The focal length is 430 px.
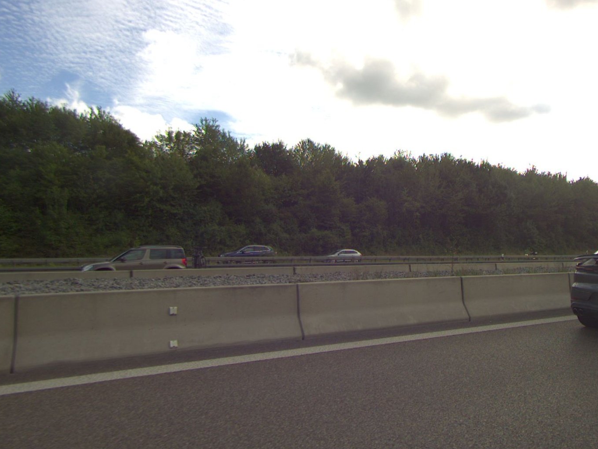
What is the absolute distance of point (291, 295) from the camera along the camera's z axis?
21.6 ft

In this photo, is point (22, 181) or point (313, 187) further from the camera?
point (313, 187)

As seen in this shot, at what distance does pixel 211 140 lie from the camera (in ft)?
206

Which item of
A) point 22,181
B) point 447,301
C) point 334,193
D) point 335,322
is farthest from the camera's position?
point 334,193

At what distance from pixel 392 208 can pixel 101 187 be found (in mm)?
38031

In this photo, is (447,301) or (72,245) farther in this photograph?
(72,245)

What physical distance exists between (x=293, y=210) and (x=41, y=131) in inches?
1146

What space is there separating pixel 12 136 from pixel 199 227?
21.3 m

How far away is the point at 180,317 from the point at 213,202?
46750 mm

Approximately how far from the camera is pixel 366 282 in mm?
7220

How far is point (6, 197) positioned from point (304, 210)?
106 ft

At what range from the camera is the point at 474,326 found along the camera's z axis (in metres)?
7.11

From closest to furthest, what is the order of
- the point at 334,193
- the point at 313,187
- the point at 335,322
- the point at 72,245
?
the point at 335,322
the point at 72,245
the point at 334,193
the point at 313,187

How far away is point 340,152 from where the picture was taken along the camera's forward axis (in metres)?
71.7

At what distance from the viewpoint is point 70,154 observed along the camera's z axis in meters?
47.0

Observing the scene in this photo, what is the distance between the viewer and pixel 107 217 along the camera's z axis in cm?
4644

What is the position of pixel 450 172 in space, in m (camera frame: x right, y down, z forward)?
(24.89, -8.30, 69.19)

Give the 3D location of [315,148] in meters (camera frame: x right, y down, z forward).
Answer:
(2.81, -11.54, 69.10)

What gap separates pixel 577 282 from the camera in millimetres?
5037

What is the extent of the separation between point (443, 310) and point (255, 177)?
168 ft

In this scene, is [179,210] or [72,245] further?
[179,210]

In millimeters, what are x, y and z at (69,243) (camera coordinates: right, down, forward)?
(-21596, 1787, 43265)

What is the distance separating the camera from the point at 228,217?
54842 millimetres
